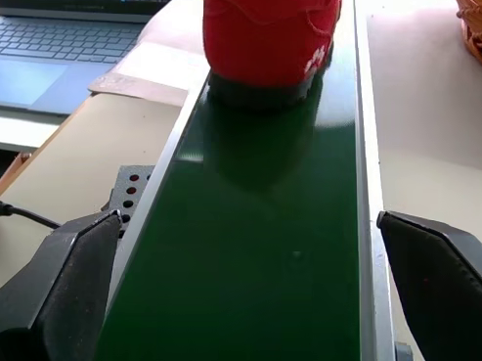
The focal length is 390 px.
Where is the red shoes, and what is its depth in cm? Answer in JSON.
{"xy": [271, 19], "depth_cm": 15.6}
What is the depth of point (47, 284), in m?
0.064
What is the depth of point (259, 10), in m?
0.154
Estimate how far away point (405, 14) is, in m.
0.423
